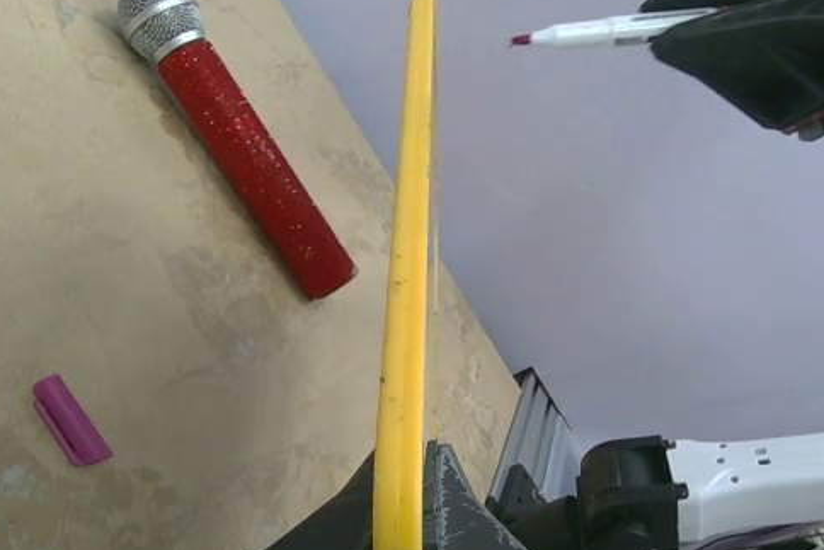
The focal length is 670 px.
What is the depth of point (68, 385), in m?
0.289
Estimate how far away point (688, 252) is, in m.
0.714
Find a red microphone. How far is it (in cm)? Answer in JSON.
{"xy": [159, 11], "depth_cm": 40.7}
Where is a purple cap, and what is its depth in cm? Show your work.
Location: (60, 411)
Opposite edges: (40, 380), (95, 462)
Span in the image = √((95 - 40)² + (462 - 380)²) = 99 px
Real span ≈ 4.1 cm
Depth = focal length × real span / span in the image = 670 × 4.1 / 99 = 27.7 cm
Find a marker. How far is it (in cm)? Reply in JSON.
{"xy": [617, 31], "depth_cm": 23.1}
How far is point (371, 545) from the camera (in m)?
0.085
